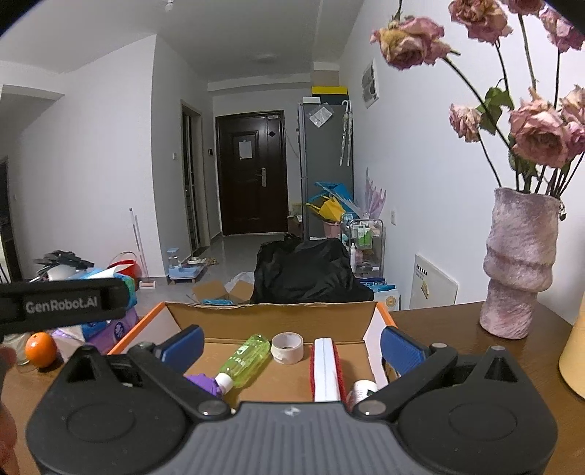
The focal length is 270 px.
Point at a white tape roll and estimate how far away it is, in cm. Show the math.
Location: (287, 350)
Edge pixels: (271, 348), (303, 348)
Span in pixels = 303 - 271 = 32 px
True span: about 4.4 cm
Depth = focal length * true span / span in pixels = 270 * 4.4 / 32 = 37.1 cm
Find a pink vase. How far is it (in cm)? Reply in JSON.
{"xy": [519, 261], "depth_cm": 30.2}
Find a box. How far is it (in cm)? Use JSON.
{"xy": [354, 325], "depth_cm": 38.7}
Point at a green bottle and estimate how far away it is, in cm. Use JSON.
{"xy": [242, 365], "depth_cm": 32.0}
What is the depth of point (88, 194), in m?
2.259
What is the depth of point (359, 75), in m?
1.995
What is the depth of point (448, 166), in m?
0.950
